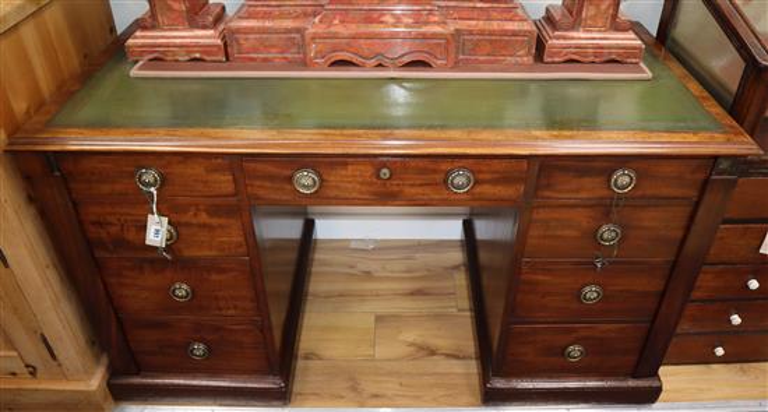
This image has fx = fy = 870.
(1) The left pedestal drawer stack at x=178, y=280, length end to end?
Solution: 0.64 m
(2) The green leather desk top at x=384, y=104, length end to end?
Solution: 1.46 m
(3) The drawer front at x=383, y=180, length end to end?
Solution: 0.61 m
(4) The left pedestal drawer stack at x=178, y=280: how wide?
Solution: 0.37 m
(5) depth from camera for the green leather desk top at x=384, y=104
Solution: 1.95 m
